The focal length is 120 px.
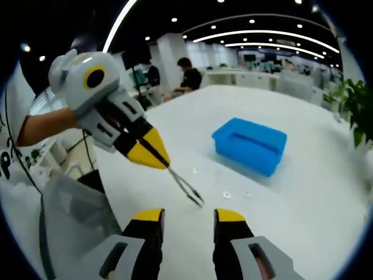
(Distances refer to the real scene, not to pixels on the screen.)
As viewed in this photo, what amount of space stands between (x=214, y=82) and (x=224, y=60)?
2937 millimetres

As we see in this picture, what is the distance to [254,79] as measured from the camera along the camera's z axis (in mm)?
1895

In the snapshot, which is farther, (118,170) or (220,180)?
(118,170)

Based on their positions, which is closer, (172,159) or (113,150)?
(113,150)

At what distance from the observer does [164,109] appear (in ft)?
2.32

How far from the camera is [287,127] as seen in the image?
13.54 inches

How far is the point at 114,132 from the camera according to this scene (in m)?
0.12

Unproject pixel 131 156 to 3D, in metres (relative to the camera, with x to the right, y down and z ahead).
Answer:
(-0.062, 0.009, 0.125)

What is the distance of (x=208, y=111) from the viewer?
551mm

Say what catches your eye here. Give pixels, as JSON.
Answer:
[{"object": "tweezers", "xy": [183, 185]}]

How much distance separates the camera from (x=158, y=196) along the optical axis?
244 mm

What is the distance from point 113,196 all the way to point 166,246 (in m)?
0.19

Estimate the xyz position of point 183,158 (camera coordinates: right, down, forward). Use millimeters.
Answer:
(-13, 27, 327)

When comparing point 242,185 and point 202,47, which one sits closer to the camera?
point 242,185

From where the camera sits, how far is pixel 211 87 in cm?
101.9

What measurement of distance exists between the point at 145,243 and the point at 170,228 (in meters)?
0.16

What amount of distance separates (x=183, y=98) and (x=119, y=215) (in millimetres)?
795

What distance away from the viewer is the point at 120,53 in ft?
8.73
